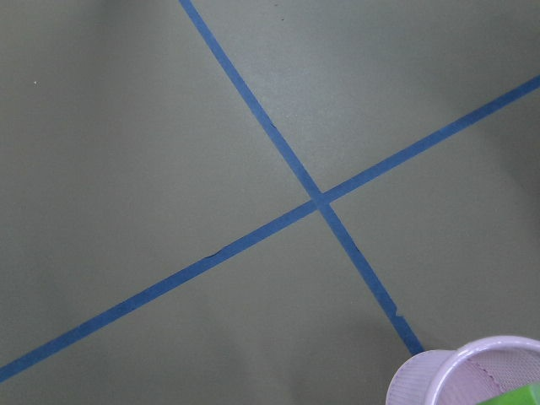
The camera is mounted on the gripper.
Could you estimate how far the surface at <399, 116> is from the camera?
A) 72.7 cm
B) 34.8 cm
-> B
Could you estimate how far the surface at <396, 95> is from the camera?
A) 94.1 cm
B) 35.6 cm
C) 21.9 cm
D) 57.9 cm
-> B
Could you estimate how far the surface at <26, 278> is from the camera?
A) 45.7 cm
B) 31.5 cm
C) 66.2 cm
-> B
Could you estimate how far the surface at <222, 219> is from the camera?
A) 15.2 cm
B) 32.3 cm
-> B
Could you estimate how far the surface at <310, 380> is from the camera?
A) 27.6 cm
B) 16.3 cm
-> A
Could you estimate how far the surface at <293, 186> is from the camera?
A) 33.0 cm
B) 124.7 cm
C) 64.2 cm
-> A
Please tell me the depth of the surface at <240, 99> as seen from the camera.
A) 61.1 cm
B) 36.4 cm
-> B
